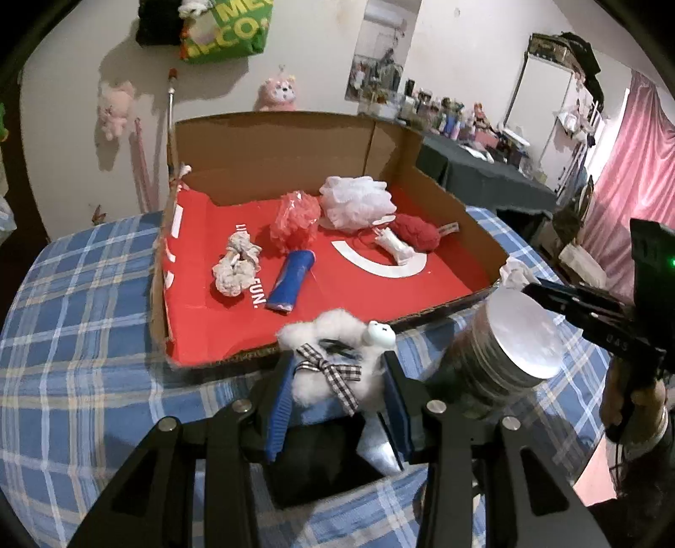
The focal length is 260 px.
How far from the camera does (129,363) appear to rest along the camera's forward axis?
0.548ft

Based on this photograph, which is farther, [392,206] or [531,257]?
[531,257]

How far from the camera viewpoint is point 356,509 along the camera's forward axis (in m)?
0.134

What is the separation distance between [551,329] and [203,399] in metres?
0.236

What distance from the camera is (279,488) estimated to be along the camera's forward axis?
92 millimetres

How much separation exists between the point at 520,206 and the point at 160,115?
1801 mm

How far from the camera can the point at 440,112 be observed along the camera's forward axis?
1.106 m

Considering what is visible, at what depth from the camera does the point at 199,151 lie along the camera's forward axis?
0.263 meters

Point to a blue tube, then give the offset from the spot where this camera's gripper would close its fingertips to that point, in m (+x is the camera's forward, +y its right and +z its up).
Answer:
(291, 278), offset (0.115, -0.044, 0.049)

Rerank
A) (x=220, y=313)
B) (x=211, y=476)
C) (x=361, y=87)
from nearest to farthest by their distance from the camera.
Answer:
(x=211, y=476), (x=220, y=313), (x=361, y=87)

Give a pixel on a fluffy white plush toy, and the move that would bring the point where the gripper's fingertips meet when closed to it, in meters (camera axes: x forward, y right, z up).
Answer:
[329,342], offset (-0.002, -0.004, 0.010)

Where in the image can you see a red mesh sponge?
(295, 219)

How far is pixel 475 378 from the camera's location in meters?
0.113

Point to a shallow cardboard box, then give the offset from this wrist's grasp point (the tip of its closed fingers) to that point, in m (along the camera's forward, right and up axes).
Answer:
(295, 147), offset (0.189, -0.060, 0.238)

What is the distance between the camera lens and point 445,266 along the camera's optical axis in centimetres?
33.4

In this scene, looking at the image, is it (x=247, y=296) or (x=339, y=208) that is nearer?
(x=247, y=296)

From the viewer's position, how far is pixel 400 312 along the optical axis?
26.2cm

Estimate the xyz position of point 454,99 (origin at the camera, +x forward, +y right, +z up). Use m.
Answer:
(1.166, 0.728, 1.215)

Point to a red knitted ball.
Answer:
[416,232]

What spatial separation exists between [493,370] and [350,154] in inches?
14.31

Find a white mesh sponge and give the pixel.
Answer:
(354,202)

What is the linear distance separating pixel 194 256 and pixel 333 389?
0.680 feet

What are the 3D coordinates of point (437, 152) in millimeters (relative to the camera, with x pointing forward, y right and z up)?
(747, 341, 479)
